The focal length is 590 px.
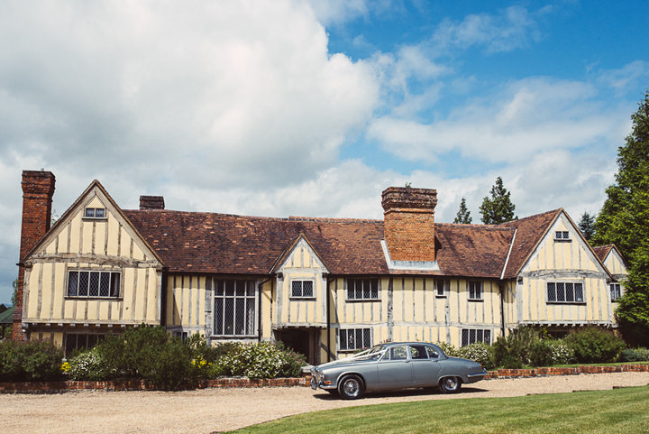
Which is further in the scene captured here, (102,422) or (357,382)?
(357,382)

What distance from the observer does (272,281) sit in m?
25.1

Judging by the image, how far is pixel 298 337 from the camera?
2611 centimetres

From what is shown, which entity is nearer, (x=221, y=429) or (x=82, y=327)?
(x=221, y=429)

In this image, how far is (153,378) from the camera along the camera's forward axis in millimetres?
17672

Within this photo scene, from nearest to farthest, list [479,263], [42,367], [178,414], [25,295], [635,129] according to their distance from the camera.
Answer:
[178,414] < [42,367] < [25,295] < [479,263] < [635,129]

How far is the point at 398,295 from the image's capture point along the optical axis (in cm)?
2600

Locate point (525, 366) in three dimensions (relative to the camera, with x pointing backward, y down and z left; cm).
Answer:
(-2184, 551, -738)

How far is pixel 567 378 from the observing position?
19.0 m

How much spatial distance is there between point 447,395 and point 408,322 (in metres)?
10.3

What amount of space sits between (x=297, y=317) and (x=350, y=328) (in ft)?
9.12

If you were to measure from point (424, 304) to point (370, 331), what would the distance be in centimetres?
269

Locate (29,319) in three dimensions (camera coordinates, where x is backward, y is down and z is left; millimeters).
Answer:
(-21453, 3714, 10668)

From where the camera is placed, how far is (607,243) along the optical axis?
34719 mm

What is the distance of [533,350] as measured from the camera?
72.8 ft

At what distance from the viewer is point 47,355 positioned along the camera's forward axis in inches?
701

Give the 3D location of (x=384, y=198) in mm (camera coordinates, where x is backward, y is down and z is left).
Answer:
(-27672, -840, -2794)

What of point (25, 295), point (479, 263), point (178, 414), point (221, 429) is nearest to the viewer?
point (221, 429)

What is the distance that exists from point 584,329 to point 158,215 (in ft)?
64.1

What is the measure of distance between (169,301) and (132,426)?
12283mm

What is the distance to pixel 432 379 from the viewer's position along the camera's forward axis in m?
15.9

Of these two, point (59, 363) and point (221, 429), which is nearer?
point (221, 429)

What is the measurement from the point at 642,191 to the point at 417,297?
15.2m
